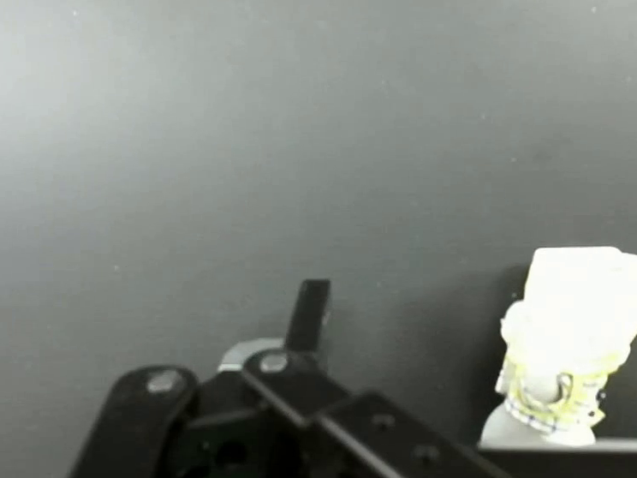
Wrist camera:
the point at column 544, row 428 distance to camera ... 18 cm
the point at column 113, row 39 distance to camera ... 20 cm
the point at column 323, row 62 distance to camera ... 20 cm
